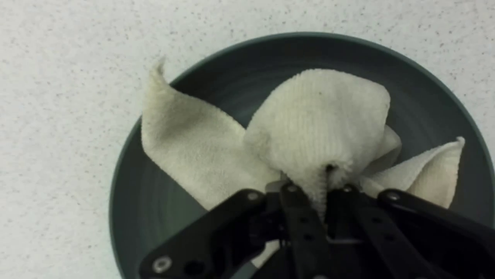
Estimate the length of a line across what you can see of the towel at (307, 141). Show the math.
True span ≈ 20.0 cm
Edge pixels: (141, 131), (461, 151)
Span in pixels = √((461 - 141)² + (151 - 131)²) = 321 px
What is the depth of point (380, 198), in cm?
11.9
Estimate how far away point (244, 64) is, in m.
0.191
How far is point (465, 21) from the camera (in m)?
0.191
